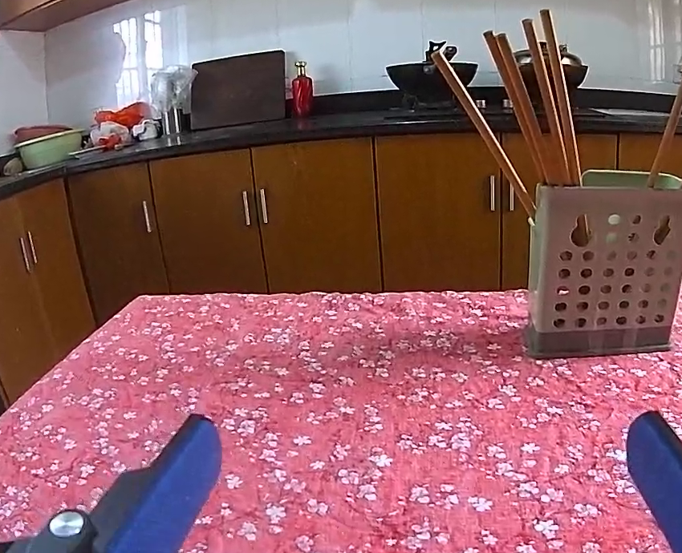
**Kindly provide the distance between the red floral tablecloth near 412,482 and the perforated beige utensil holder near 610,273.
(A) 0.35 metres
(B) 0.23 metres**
B

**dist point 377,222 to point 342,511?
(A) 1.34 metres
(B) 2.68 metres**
A

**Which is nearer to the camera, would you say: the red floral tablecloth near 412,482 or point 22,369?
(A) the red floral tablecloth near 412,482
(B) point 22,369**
A

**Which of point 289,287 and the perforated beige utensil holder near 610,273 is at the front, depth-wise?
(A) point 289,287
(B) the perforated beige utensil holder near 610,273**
B

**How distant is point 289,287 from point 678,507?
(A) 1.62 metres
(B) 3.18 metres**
A

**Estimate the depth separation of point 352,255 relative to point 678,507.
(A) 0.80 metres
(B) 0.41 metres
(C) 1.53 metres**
C

